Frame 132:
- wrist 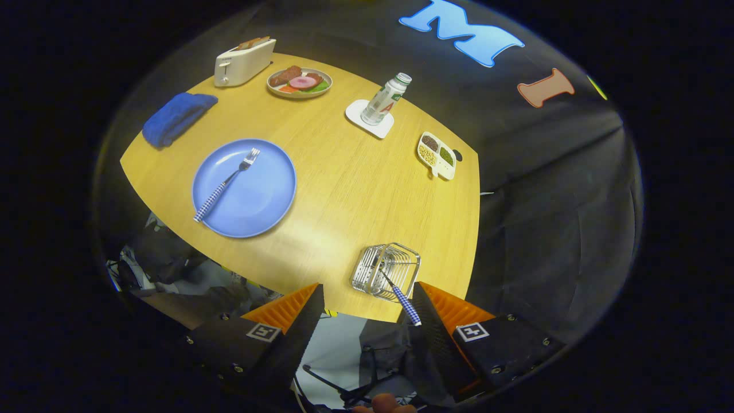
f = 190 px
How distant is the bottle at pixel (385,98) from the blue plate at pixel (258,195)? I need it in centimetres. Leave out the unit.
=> 36.0
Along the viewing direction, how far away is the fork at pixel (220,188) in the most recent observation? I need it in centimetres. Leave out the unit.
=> 24.5
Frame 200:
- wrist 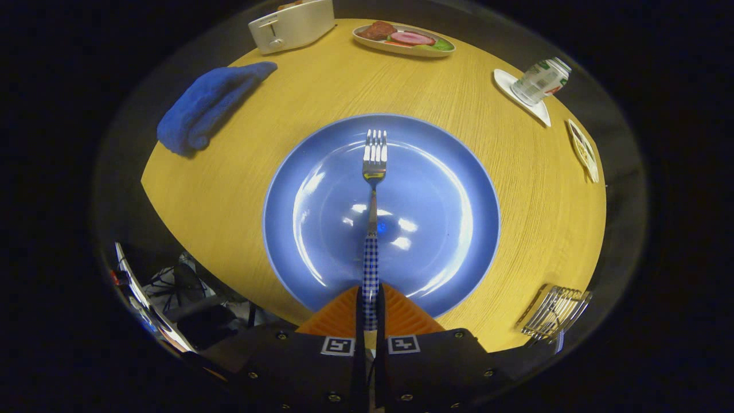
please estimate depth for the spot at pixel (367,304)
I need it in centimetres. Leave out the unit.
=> 12.2
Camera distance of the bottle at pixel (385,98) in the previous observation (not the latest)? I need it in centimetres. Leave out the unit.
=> 35.3
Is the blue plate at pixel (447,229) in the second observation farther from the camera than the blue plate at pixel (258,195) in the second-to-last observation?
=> no
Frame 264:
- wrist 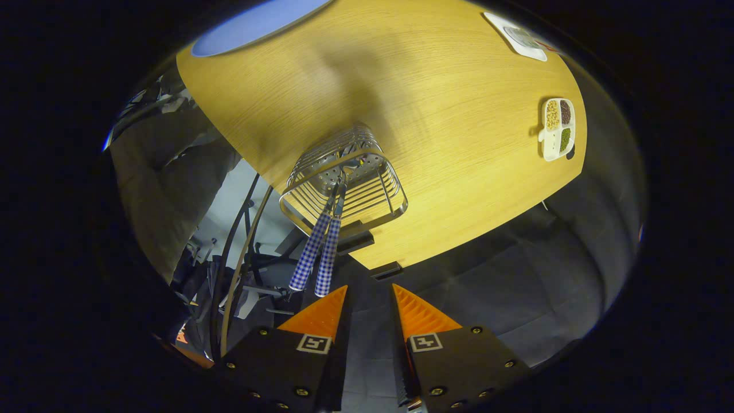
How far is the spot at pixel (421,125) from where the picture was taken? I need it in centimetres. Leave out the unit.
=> 19.0
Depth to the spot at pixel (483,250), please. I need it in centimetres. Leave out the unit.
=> 51.2
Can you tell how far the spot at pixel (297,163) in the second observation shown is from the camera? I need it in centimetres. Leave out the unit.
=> 14.2
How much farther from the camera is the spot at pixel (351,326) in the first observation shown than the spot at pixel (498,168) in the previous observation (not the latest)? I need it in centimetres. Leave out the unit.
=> 64.4
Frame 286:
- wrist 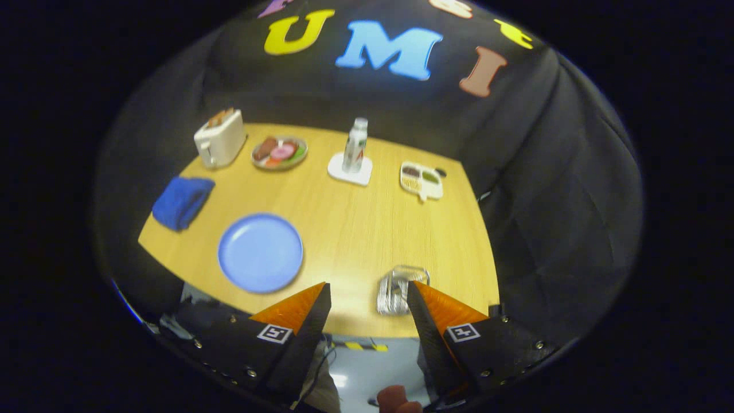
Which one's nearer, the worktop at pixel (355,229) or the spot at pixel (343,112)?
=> worktop at pixel (355,229)
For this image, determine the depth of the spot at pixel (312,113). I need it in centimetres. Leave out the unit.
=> 61.3
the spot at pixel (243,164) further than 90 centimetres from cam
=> no
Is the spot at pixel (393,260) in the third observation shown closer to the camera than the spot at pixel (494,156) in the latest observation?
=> yes
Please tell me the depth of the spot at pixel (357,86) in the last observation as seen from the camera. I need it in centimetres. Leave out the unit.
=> 50.5
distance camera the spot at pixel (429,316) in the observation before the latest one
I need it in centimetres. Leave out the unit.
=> 8.6
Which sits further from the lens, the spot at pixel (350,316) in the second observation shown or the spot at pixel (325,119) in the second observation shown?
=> spot at pixel (325,119) in the second observation shown
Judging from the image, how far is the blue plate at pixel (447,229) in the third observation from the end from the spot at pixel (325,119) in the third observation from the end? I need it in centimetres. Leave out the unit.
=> 17.6
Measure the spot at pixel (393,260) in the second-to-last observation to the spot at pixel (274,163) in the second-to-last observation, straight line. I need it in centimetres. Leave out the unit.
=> 29.7
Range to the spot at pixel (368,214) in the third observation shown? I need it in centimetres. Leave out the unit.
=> 28.1
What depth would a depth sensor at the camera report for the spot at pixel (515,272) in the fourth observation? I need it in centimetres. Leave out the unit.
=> 48.6
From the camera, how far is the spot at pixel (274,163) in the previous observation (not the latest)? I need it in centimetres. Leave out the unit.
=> 20.5
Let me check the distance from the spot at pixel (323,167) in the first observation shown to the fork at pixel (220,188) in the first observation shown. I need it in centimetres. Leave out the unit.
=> 21.7
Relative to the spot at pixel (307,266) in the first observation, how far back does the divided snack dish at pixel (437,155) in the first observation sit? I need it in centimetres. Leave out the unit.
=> 20.5
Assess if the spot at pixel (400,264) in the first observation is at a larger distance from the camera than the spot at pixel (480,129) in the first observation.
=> no
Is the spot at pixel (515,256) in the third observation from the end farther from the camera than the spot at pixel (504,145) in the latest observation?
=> no
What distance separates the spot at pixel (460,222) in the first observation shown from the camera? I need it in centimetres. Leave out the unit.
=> 47.6
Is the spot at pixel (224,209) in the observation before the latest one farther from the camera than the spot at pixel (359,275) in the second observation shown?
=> yes
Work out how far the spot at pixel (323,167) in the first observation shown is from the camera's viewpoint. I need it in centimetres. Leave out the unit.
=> 36.3
